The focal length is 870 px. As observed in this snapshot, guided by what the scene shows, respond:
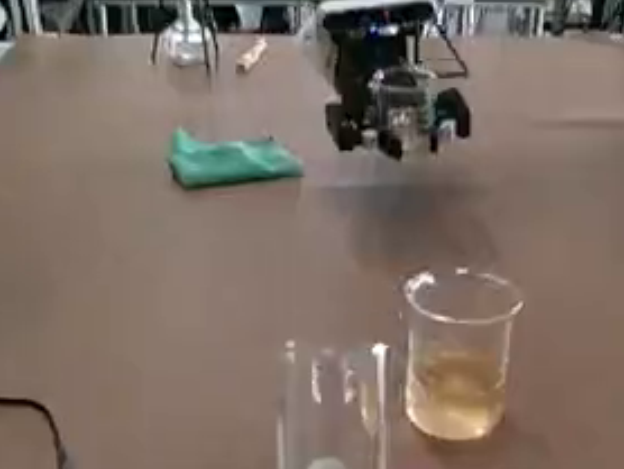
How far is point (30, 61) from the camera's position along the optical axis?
1507 millimetres

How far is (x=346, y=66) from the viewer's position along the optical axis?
37.00 inches

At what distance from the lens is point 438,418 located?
22.88 inches

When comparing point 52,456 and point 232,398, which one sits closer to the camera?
point 52,456

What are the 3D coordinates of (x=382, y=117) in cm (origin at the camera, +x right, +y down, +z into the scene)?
(7.4, -11.8, 90.4)

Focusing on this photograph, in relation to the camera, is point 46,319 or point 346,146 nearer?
point 46,319

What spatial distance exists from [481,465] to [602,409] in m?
0.12

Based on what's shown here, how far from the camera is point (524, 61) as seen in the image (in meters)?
1.55

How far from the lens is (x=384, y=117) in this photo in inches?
35.57

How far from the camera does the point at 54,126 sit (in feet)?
3.95

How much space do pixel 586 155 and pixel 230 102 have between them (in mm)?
517

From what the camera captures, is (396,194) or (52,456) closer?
(52,456)

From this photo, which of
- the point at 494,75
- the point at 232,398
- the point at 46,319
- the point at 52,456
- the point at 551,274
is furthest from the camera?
the point at 494,75

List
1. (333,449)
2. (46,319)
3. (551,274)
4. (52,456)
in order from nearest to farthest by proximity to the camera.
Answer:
(333,449) → (52,456) → (46,319) → (551,274)

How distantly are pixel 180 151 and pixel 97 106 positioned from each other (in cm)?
26.5

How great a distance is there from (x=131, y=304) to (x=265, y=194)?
0.27 m

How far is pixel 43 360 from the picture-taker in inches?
26.91

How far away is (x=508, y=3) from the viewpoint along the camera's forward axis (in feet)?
7.53

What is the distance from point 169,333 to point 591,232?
453 millimetres

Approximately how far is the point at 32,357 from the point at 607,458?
1.424 ft

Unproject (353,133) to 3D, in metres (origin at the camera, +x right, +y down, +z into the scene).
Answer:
(0.046, -0.107, 0.955)

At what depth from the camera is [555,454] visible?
56.7 centimetres

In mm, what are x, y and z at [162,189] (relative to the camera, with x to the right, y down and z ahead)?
(-164, -48, 999)
